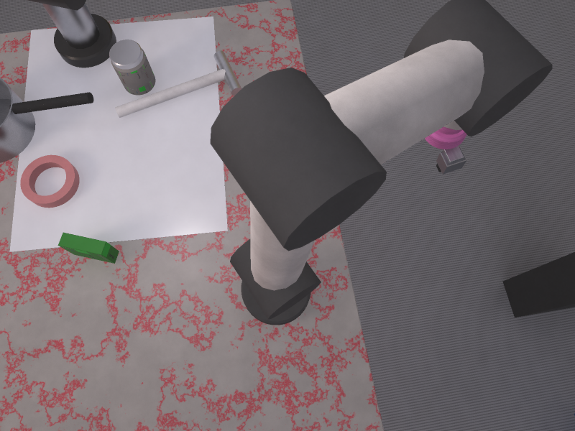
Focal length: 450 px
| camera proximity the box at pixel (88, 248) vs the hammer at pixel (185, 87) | the box |
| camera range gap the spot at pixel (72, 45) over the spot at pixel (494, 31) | 58.6 cm |
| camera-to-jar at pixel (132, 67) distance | 94.7 cm |
